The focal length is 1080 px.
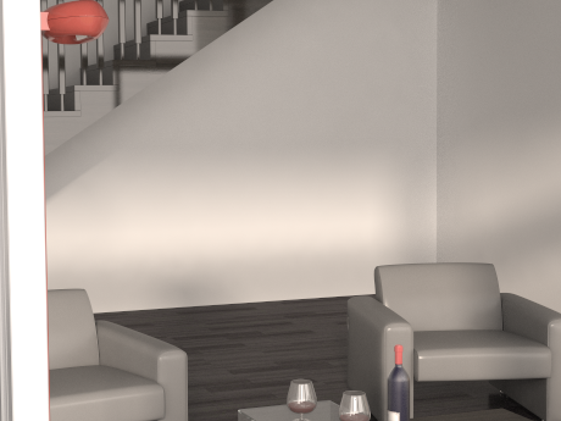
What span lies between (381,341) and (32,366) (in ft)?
12.3

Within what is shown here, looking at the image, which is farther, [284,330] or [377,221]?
[377,221]

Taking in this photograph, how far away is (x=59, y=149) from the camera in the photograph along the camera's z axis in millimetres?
8317

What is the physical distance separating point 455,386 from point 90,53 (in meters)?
3.96

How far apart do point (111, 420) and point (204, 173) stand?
4645mm

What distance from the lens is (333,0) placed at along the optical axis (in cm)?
916

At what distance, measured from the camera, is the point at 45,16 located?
269 cm

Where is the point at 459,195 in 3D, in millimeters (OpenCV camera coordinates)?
(1508, -125, 9371)

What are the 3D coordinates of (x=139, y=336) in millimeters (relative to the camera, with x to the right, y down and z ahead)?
(-626, 559, 4775)

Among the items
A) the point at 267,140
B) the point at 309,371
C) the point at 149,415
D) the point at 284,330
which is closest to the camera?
the point at 149,415

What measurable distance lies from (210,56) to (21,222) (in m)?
7.31

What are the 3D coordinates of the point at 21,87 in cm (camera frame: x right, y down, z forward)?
(-38, -18, 155)

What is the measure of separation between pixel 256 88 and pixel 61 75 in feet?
6.88

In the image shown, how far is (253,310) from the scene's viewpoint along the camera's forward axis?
8.66 m

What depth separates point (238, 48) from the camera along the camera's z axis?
885 cm

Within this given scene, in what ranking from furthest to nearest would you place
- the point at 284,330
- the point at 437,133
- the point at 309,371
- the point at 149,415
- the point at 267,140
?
the point at 437,133, the point at 267,140, the point at 284,330, the point at 309,371, the point at 149,415

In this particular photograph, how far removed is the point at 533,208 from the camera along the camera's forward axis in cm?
845

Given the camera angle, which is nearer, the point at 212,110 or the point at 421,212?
the point at 212,110

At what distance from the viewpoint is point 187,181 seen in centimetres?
875

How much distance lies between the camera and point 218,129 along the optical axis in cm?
884

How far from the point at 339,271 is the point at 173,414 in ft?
16.2

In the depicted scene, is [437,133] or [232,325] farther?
[437,133]

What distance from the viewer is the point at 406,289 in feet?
19.1
